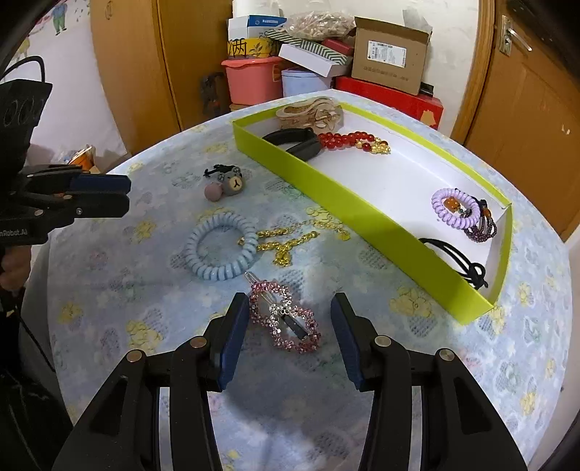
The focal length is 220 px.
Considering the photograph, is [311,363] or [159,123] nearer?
[311,363]

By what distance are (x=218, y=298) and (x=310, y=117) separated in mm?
213

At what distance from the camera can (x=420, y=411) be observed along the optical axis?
0.268ft

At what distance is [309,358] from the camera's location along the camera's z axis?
0.352 feet

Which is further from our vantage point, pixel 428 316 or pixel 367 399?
pixel 428 316

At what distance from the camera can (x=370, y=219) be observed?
136 mm

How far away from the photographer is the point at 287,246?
0.493ft

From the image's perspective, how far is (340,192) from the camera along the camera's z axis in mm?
145

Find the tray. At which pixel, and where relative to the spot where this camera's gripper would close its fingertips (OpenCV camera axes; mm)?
[366,213], offset (49, -55, 7)

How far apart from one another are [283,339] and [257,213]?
0.318 ft

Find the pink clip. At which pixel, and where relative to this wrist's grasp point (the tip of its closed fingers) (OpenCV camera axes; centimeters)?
(285, 317), offset (-0.3, 0.4, -1.2)

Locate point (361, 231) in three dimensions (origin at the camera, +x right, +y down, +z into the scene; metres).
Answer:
(0.051, -0.008, 0.151)

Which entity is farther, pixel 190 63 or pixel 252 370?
pixel 190 63

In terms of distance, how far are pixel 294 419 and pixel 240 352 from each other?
1.84 inches

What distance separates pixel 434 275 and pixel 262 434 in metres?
0.132

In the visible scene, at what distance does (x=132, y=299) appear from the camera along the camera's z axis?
125mm

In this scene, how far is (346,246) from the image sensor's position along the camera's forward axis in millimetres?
151

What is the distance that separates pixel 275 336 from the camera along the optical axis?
11.3cm

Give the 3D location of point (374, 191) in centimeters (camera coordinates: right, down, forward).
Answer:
(7.6, -4.6, 18.4)
